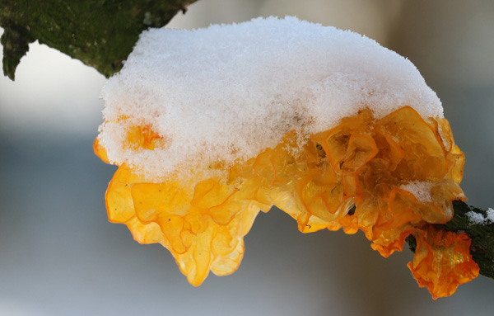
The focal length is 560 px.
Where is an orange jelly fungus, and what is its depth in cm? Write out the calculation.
Location: (312, 195)
Opposite edges: (108, 205), (460, 189)
Span in pixels = sqrt((460 - 108)^2 + (205 - 189)^2) = 352 px
Actual span ≈ 4.8 cm
Depth = focal length * actual span / span in pixels = 560 * 4.8 / 352 = 7.6 cm
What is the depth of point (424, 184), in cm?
7.4
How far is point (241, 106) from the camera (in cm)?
7.6
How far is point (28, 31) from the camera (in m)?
0.082
